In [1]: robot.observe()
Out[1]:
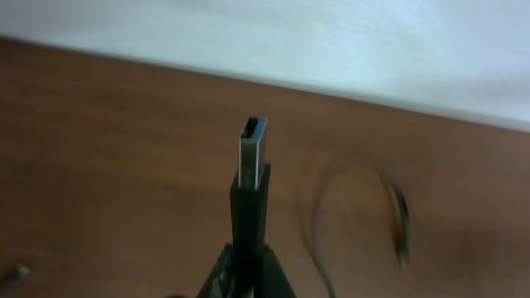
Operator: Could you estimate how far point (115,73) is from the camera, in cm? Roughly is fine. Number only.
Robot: 41
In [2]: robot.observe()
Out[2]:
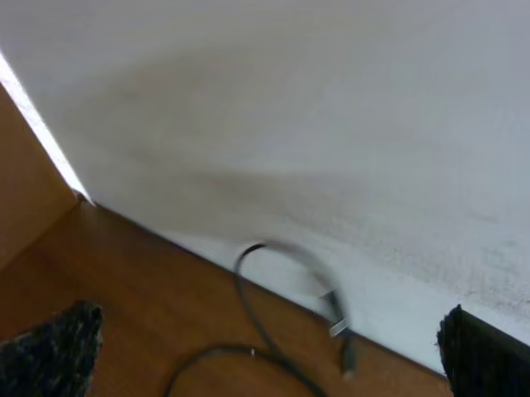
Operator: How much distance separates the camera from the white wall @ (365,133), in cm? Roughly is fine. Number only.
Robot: 17
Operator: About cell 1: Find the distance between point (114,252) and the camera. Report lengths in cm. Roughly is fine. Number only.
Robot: 34
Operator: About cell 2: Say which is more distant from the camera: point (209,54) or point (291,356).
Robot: point (291,356)
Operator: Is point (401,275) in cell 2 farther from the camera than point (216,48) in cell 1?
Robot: no
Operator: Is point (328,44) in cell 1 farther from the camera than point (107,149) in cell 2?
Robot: yes
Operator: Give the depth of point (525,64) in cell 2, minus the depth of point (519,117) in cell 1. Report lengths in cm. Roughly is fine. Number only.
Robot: -34
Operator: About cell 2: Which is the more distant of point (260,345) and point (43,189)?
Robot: point (43,189)
